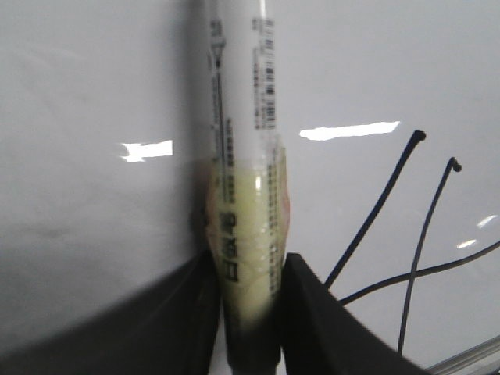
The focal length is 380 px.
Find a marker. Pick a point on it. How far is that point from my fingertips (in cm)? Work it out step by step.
Where the fingertips would meet: at (248, 281), depth ~ 11.6 cm
Marker: at (247, 199), depth ~ 9.6 cm
Forward = object depth - fingertip depth = 9.6 - 11.6 = -2.0 cm
Right of the fingertips ~ 0.0 cm
Down from the fingertips ~ -2.6 cm
Total distance = sqrt(forward**2 + right**2 + down**2) = sqrt((-2.0)**2 + 0.0**2 + (-2.6)**2) = 3.3 cm
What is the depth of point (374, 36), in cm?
11.7
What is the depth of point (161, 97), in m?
0.094
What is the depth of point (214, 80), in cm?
8.9
